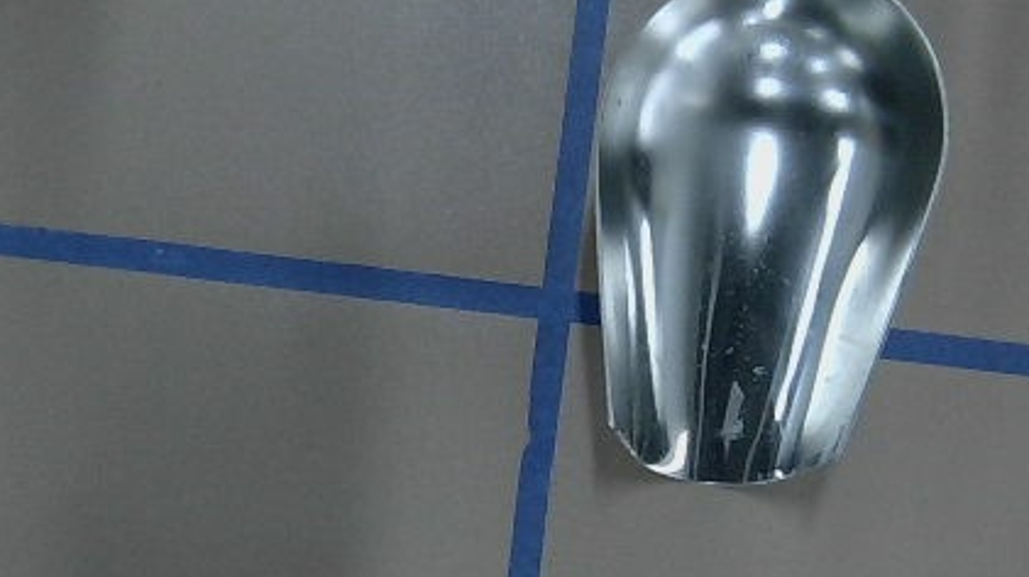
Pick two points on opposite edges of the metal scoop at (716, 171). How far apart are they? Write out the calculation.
Real size ≈ 9.4 cm
Opposite edges: (597, 171), (937, 171)
Apparent size = 937 - 597 = 340 px
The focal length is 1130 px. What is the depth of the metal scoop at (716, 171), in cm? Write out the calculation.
Distance = focal length · real size / apparent size = 1130 · 9.4 / 340 = 31.2 cm
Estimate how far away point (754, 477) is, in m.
0.333
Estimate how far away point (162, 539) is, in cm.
34.6
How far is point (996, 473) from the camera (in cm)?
35.1
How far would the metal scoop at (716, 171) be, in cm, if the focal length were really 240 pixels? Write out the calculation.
Distance = focal length · real size / apparent size = 240 · 9.4 / 340 = 6.6 cm
